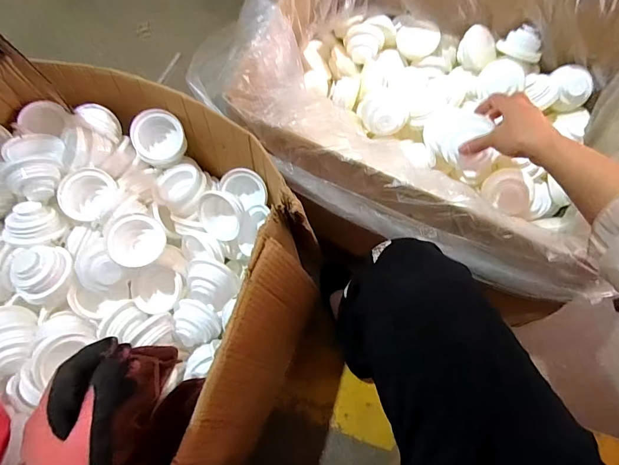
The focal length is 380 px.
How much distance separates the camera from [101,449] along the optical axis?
0.285 meters

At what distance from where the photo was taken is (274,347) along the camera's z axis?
515mm

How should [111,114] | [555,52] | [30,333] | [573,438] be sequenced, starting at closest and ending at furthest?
[573,438], [30,333], [111,114], [555,52]

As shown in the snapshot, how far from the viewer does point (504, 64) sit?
69.1 centimetres

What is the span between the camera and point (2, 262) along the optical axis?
0.506m

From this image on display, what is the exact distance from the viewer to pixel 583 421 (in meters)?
0.744

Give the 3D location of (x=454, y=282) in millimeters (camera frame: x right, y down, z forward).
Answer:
(151, 52, 398)

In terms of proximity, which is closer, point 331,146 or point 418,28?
point 331,146

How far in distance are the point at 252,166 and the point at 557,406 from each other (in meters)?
0.476

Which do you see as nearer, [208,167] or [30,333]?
[30,333]

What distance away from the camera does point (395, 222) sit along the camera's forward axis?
0.551 meters

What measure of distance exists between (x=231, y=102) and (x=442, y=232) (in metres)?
0.357

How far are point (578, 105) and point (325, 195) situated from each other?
52.2 centimetres

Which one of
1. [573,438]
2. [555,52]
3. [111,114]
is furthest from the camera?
[555,52]

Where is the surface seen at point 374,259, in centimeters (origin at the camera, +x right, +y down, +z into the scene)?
(6.6, 2.8, 38.9)

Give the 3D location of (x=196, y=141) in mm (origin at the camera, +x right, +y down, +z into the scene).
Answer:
(-182, -145, 614)

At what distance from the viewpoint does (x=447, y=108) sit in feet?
2.189

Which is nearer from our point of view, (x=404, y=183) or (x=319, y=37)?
(x=404, y=183)

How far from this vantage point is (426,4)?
69.0 cm

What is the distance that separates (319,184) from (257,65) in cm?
20.4

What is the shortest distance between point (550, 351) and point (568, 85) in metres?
0.504

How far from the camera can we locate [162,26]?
1036mm

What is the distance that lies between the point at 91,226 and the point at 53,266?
0.070 m
